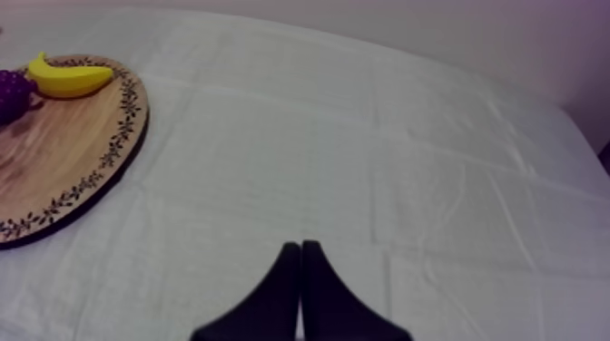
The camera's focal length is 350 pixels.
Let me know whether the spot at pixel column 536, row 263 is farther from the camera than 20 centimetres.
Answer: yes
